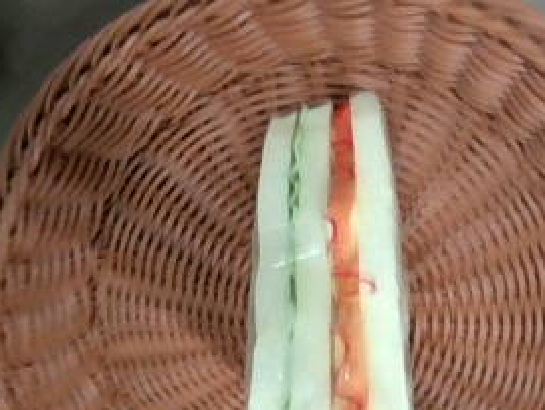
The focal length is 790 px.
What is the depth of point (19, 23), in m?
0.345
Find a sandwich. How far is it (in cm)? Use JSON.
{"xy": [330, 299], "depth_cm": 26.5}
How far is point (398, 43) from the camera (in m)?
0.302
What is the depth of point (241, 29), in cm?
29.6
